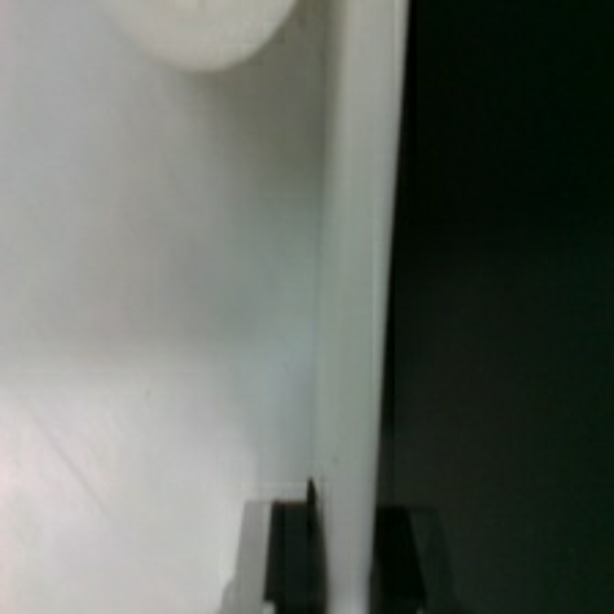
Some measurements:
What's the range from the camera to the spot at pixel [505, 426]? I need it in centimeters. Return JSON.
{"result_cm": 11.8}
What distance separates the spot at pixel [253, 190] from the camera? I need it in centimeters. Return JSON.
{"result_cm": 8.6}
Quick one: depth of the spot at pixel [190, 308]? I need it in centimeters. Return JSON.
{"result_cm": 9.4}
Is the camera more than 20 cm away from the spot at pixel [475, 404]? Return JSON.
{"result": false}
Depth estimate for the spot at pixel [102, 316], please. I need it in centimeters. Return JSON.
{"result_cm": 9.9}
